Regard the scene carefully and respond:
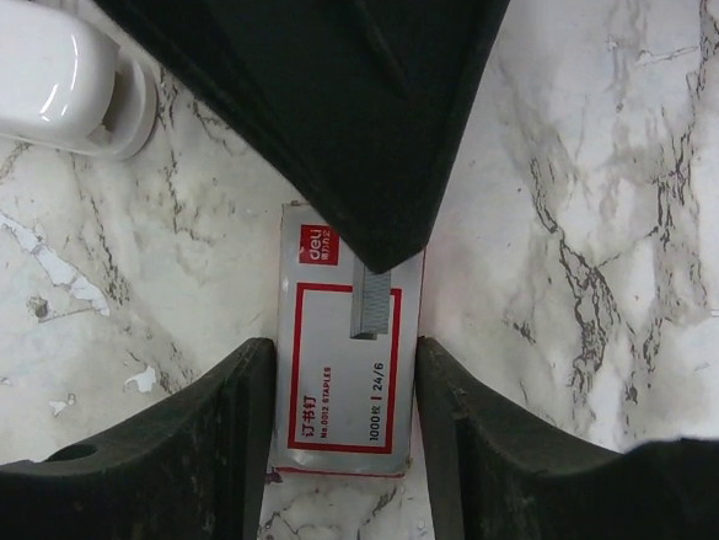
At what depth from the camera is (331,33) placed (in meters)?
0.076

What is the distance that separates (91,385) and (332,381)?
7.5cm

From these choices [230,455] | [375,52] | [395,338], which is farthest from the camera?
[395,338]

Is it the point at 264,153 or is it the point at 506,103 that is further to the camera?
the point at 506,103

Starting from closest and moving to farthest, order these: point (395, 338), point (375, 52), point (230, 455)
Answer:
1. point (375, 52)
2. point (230, 455)
3. point (395, 338)

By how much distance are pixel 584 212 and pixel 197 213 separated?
0.110 m

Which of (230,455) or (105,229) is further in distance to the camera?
(105,229)

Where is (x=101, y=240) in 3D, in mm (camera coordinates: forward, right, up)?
(154, -75, 8)

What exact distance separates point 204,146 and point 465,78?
9.2cm

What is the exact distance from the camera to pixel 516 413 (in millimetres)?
90

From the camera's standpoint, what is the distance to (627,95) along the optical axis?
14.9 centimetres

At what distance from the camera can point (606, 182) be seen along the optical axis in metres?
0.150

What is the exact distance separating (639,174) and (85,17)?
6.42 inches

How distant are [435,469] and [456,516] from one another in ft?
0.076

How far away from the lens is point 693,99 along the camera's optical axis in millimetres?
148

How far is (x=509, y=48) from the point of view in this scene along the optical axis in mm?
149

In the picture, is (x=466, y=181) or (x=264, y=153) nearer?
(x=264, y=153)

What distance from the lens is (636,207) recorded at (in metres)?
0.150

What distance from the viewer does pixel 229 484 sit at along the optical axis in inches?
3.85

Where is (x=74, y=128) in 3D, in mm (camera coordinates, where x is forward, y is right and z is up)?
(120, -64, 32)

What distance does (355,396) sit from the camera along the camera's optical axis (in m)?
0.137

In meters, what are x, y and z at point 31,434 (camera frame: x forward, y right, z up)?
(0.157, -0.098, -0.049)
